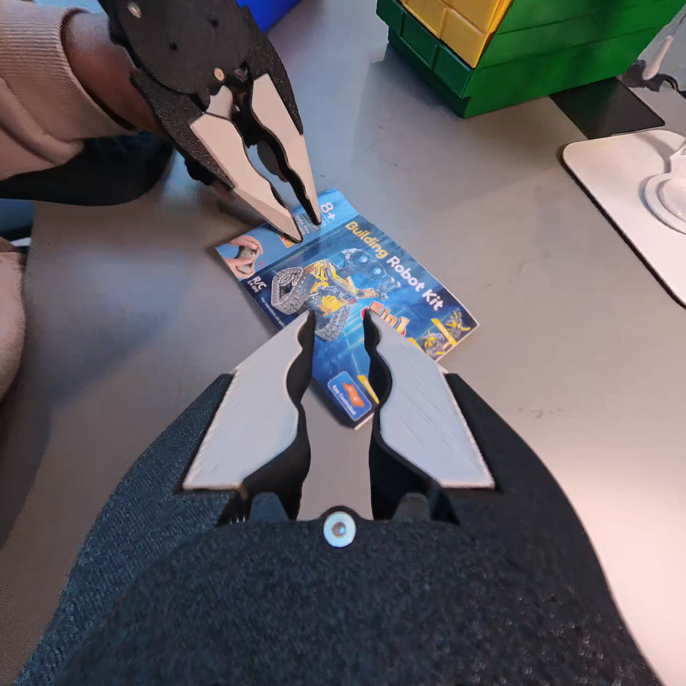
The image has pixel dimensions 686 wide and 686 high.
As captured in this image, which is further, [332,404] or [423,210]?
[423,210]

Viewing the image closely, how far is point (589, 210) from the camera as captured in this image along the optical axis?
0.29m

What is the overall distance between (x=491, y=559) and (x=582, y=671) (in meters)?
0.01

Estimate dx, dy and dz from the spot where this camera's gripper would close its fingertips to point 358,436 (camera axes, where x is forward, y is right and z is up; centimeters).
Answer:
(4.4, 1.1, -7.8)

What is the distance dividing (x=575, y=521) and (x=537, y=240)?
28.6cm

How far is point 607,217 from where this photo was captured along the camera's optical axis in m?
0.29

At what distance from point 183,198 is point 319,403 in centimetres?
23.5

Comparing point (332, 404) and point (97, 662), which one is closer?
point (97, 662)

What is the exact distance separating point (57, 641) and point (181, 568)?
0.02 metres

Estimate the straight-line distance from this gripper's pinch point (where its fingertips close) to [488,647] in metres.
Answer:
0.13

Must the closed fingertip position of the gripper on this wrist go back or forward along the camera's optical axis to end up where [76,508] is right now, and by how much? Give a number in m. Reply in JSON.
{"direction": "forward", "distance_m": 0.020}

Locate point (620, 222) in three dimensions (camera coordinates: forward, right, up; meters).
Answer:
(0.278, 0.268, 0.116)

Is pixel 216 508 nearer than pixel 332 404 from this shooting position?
Yes

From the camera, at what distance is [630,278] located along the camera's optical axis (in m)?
0.26

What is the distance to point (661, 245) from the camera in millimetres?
268

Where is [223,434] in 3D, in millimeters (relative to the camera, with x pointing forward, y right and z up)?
(73, -30, -23)

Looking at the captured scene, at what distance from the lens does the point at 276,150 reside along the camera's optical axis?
221mm

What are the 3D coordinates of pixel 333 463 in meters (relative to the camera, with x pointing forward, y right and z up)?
(0.189, -0.006, -0.079)

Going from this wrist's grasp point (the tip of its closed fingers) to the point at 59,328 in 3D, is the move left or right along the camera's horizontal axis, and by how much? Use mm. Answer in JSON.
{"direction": "left", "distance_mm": 214}

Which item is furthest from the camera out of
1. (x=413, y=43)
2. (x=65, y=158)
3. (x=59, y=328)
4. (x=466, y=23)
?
(x=413, y=43)

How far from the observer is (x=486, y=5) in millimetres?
249

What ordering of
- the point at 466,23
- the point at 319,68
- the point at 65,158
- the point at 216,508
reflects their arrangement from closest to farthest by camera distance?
the point at 216,508
the point at 65,158
the point at 466,23
the point at 319,68

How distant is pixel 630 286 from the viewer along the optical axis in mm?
254

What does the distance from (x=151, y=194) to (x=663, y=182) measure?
512mm

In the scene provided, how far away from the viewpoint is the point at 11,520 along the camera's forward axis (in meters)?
0.17

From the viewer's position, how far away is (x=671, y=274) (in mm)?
255

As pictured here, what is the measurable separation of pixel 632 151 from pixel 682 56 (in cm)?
28.0
